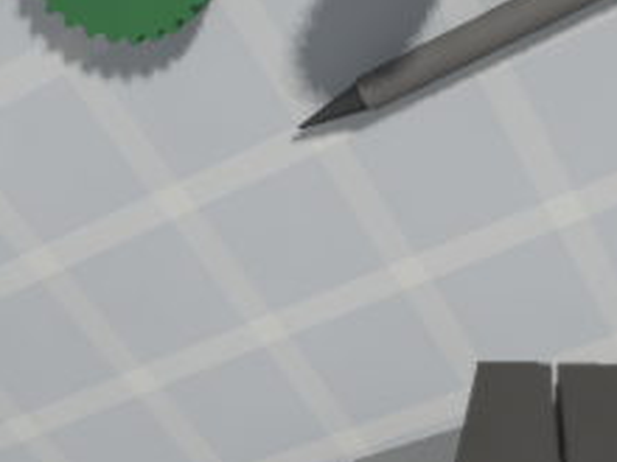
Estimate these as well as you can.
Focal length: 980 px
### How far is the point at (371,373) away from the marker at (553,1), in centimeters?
15.2

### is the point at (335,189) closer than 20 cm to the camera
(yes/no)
No

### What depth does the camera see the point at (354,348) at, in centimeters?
34.5

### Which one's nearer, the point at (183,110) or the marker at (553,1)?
marker at (553,1)

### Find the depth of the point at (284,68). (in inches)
11.7

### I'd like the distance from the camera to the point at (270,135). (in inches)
12.2

